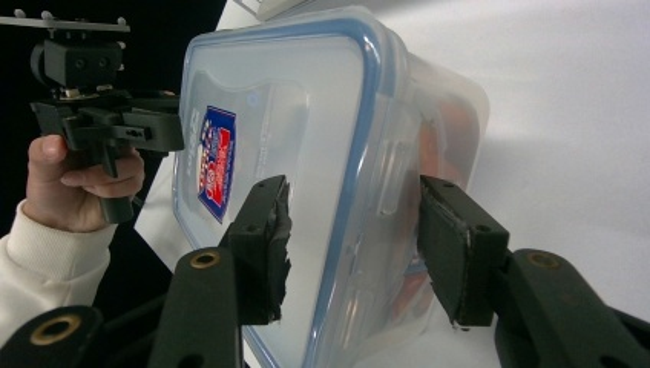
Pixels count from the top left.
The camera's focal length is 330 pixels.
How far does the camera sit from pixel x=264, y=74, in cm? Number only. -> 13.9
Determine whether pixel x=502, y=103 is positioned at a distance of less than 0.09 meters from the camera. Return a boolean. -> false
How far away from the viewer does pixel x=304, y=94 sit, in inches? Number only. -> 4.1
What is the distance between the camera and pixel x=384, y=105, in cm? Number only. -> 7.9
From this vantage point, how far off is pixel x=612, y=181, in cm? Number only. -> 11.7
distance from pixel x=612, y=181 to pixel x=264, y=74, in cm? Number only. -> 13.6
